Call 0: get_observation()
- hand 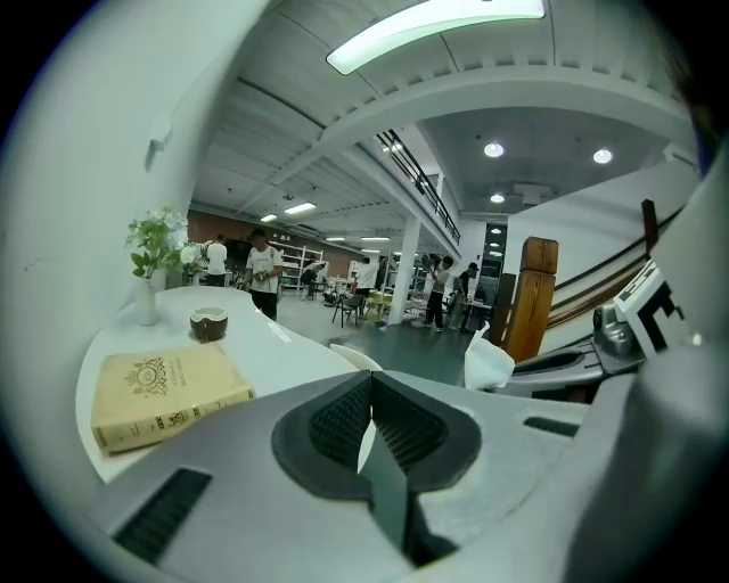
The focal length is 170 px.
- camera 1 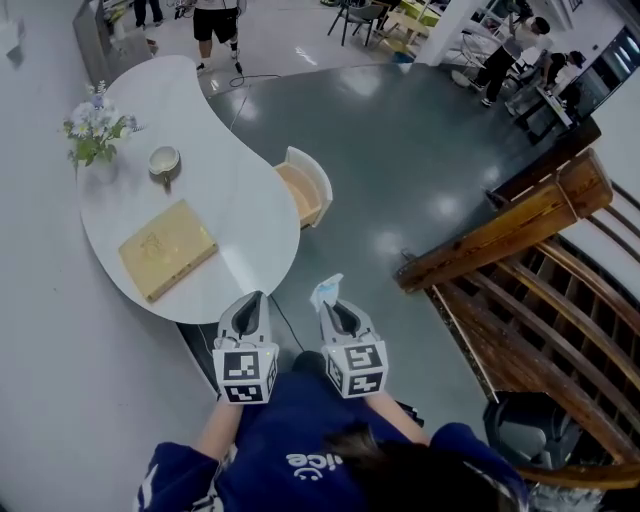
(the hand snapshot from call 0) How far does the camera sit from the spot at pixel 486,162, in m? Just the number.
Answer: 3.557
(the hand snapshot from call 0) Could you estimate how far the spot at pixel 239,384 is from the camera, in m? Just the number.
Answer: 0.197
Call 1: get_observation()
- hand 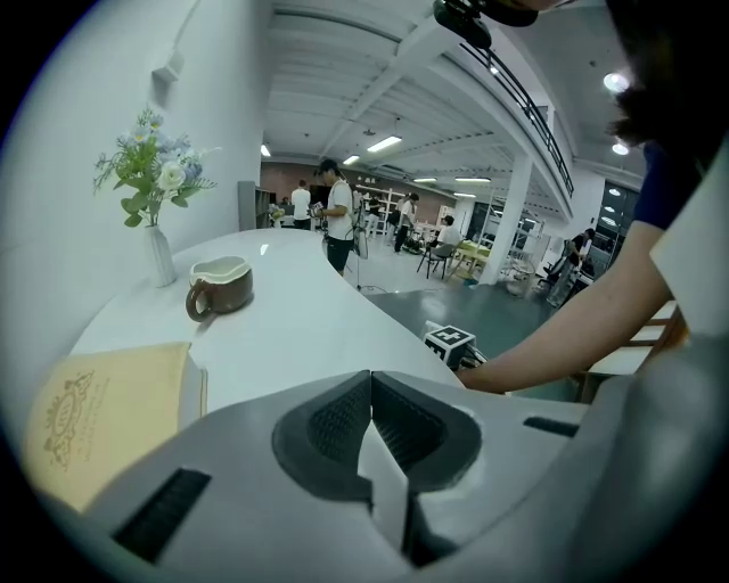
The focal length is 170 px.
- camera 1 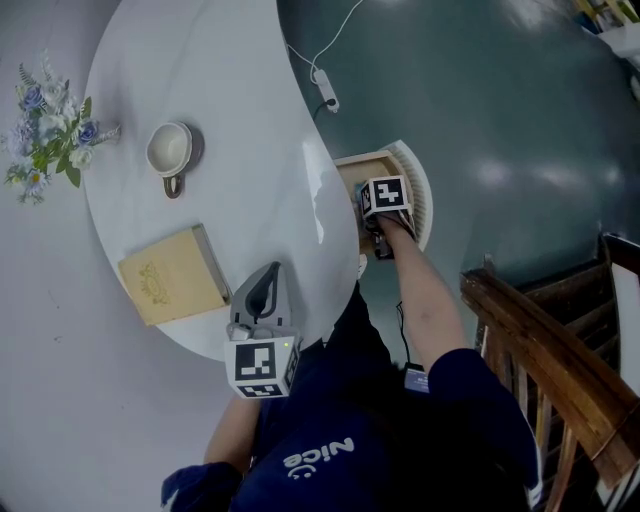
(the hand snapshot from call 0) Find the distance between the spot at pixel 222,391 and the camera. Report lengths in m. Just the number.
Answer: 0.171
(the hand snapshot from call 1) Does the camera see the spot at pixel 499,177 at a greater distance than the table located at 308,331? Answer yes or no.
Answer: Yes
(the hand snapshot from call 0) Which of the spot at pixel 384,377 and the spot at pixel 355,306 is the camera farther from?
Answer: spot at pixel 355,306
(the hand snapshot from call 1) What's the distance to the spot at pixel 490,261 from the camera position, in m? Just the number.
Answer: 2.672
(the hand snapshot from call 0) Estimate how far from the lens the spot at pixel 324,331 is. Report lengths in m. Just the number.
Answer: 2.974
